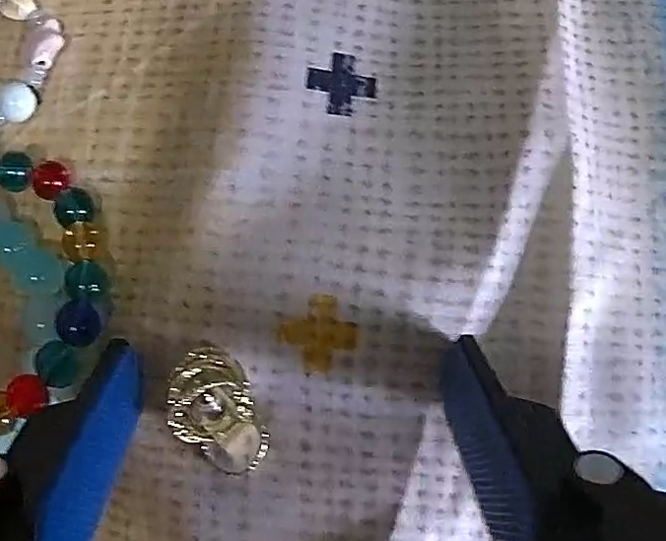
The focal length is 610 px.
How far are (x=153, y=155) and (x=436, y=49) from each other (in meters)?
0.071

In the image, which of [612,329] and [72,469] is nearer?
[72,469]

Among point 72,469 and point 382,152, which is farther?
point 382,152

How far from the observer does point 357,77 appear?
5.28 inches

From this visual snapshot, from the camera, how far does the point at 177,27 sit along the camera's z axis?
0.455 ft

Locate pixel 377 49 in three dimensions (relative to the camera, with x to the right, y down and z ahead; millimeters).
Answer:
(11, -52, 136)

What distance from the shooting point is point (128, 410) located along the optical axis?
110 mm

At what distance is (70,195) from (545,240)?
0.343 ft

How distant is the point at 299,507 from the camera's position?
0.371 ft

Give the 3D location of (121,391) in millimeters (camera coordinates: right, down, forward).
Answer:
(-39, 23, 106)

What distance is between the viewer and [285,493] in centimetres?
11.4

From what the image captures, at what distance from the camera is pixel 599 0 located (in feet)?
0.450

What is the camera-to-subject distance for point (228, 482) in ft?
0.376

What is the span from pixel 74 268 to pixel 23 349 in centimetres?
2.3

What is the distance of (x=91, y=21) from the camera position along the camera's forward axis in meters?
0.140

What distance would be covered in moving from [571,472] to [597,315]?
0.052m
